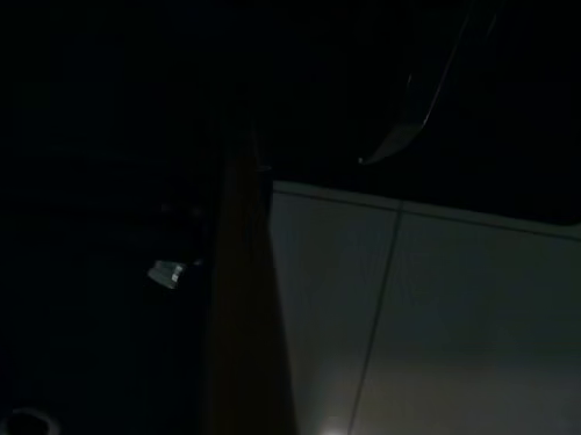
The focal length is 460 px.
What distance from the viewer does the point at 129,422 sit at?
74.6cm

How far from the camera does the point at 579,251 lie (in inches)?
27.15

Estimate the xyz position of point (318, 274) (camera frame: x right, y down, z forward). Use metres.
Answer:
(0.045, 0.090, 0.731)

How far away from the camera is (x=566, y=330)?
0.73m

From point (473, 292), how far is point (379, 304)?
0.14 metres

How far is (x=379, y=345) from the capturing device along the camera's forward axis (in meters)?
0.76

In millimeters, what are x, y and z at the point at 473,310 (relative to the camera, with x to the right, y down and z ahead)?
(288, 147, 734)

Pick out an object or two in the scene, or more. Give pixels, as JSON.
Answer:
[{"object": "table leg", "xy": [241, 327]}]

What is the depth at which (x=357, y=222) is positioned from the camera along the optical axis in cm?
69.8

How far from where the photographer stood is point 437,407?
0.79m

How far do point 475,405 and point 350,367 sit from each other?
224 millimetres

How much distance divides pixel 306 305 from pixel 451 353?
0.826 feet

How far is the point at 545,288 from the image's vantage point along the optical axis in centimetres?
71.4

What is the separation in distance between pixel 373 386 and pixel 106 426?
0.45 metres

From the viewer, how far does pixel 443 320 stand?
74.4 cm
